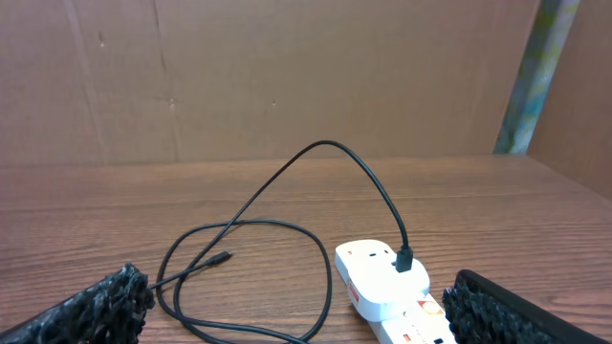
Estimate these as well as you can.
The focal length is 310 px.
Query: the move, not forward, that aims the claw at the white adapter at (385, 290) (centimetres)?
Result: right: 6.9 cm, down: 13.1 cm
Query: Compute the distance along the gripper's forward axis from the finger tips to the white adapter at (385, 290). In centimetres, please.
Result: 12.5 cm
